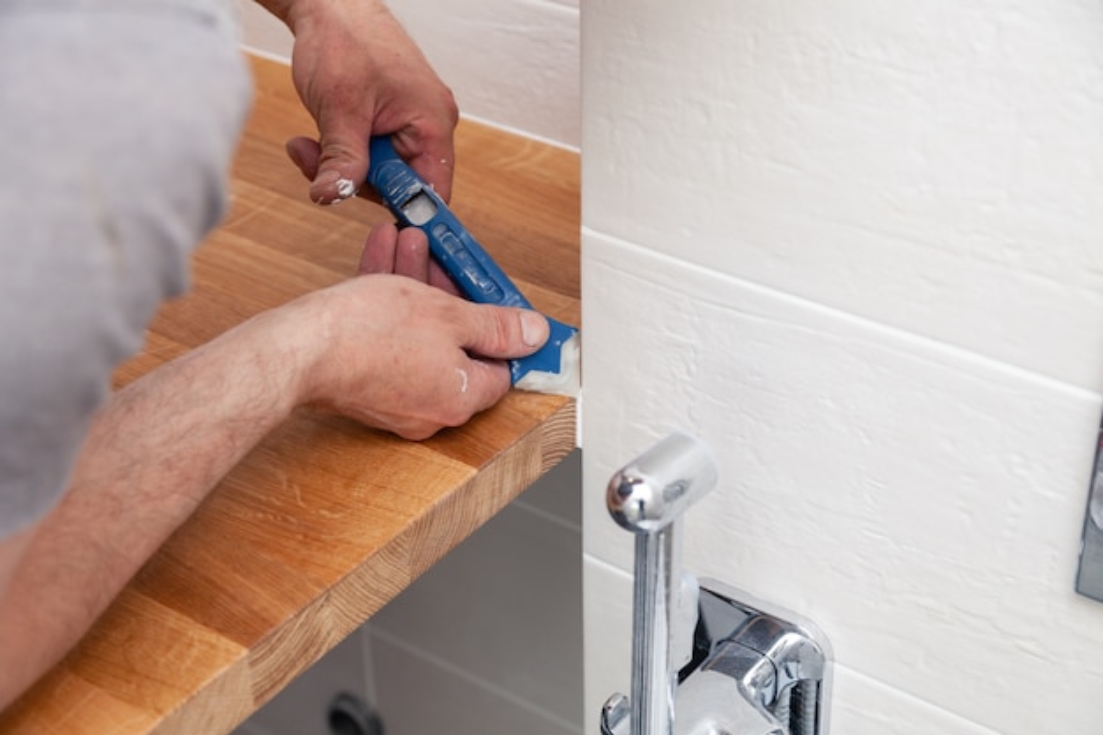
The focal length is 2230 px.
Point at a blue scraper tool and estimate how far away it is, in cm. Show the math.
Location: (473, 268)
Endpoints: (370, 148), (577, 393)
Size in pixels = sqrt((577 - 370)^2 + (393 - 148)^2) = 321 px
Physical size: about 18.5 cm
Distance from the camera = focal length * physical size / size in pixels = 2230 * 18.5 / 321 = 128.5 cm
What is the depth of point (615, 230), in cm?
121.0
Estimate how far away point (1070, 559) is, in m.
1.126
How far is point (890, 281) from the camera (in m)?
1.116
